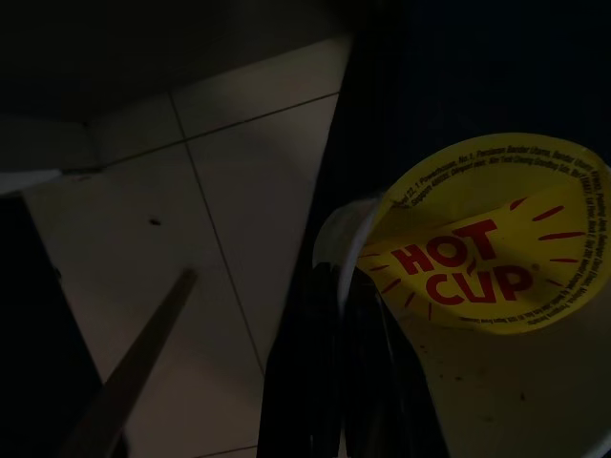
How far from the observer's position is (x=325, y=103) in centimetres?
61.7

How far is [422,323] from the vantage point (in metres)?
0.153

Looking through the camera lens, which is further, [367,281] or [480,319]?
[480,319]

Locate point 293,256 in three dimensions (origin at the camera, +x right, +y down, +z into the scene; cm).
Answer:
(-2.8, 4.4, 70.2)

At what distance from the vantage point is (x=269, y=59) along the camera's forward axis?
1.994 feet

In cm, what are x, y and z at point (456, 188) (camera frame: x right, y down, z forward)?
(4.4, -1.3, 11.7)

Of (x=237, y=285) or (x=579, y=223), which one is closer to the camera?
(x=579, y=223)

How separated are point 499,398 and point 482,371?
1.1 centimetres

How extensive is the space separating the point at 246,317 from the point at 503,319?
65.5cm

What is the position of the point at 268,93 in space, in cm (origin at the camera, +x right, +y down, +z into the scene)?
(-6.5, -22.2, 62.1)

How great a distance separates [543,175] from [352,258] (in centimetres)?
6.5

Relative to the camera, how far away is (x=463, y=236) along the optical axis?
12.5 centimetres

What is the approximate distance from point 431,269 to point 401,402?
0.077 m

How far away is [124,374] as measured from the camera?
0.391 m

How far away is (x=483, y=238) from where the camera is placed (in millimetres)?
127

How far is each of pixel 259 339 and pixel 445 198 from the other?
2.277 feet

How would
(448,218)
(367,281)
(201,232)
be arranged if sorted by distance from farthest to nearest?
(201,232) > (448,218) > (367,281)

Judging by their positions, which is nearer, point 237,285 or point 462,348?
point 462,348

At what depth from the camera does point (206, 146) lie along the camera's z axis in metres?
0.658

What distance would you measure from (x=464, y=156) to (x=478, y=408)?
8.0 cm

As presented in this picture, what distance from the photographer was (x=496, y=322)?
138 millimetres

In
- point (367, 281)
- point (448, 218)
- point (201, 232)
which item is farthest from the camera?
point (201, 232)

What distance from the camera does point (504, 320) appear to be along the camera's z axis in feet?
0.449
